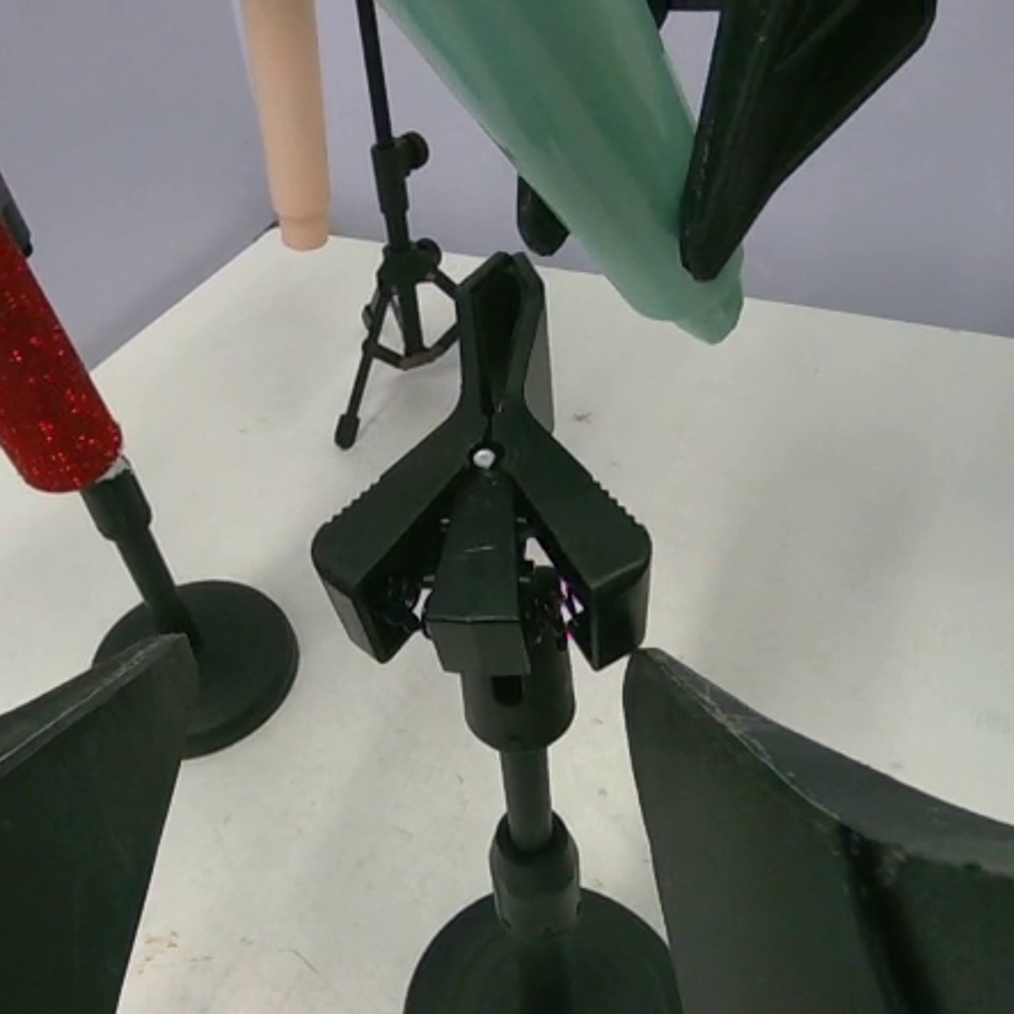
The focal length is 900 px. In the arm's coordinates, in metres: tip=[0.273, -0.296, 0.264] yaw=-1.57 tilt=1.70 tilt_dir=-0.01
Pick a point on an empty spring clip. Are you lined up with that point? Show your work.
Empty spring clip: pixel (484, 539)
Where the gripper would land if it went straight down: (402, 663)
Offset right in the image ≈ 0.015 m
Offset up in the image ≈ 0.008 m
Image right, in the arm's axes = (cos(yaw), sin(yaw)) = (cos(-1.57), sin(-1.57)) = (0.001, -1.000)
Image up, in the arm's axes = (-sin(yaw), cos(yaw)) = (1.000, 0.001)
Move = offset right × image right + offset up × image up = 0.015 × (0.001, -1.000) + 0.008 × (1.000, 0.001) = (0.008, -0.015) m
New position = tip + move = (0.273, -0.296) + (0.008, -0.015) = (0.281, -0.311) m
Length of the move = √(0.008² + (-0.015)²) = 0.017 m
Lined up (within 0.02 m)? 0.017 < 0.02, so yes
